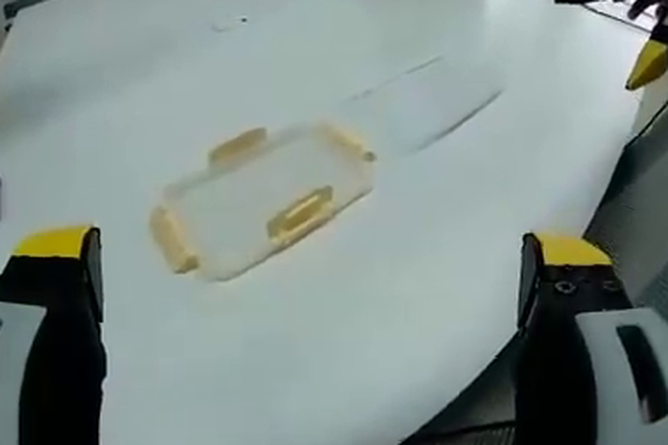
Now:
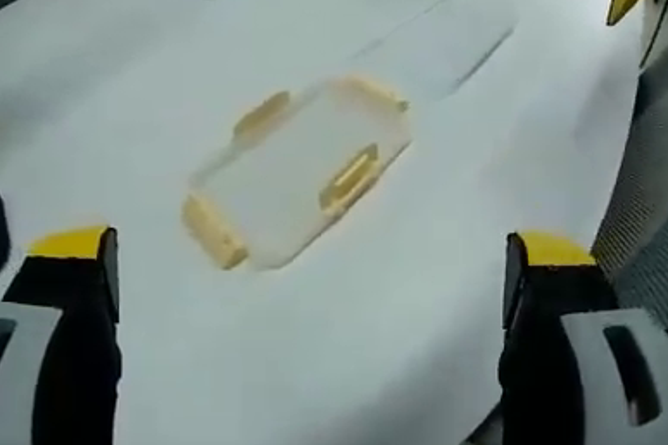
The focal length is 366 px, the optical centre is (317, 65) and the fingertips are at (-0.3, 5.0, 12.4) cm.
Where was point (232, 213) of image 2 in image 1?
[193, 226]
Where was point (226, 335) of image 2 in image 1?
[166, 330]
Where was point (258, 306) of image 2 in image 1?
[198, 310]
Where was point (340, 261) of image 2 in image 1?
[279, 285]
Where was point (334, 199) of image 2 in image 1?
[281, 230]
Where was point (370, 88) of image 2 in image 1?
[341, 136]
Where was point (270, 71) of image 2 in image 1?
[263, 104]
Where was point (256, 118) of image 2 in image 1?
[231, 148]
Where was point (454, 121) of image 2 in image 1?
[417, 176]
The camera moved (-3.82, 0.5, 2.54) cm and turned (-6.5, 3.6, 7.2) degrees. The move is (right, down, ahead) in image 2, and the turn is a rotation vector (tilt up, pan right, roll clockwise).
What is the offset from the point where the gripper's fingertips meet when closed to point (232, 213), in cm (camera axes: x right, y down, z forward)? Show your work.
Same point in image 1: (193, 226)
Lens distortion: too large to triangulate
Depth by eye: about 25.0 cm
Right of the camera: about -6.3 cm
Down from the camera: about 10.9 cm
Offset = (right, down, depth) - fingertips = (-6.3, 10.9, 25.0) - (-0.3, 5.0, 12.4) = (-6.0, 5.9, 12.6) cm
If I closed now, would that point be between the fingertips? no
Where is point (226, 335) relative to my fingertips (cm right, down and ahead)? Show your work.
Same point in image 1: (166, 330)
Lens distortion: too large to triangulate
Depth by eye: about 17.5 cm
Right of the camera: about -5.6 cm
Down from the camera: about 16.6 cm
Offset = (right, down, depth) - fingertips = (-5.6, 16.6, 17.5) - (-0.3, 5.0, 12.4) = (-5.3, 11.6, 5.1) cm
If I closed now, would that point be between the fingertips? no
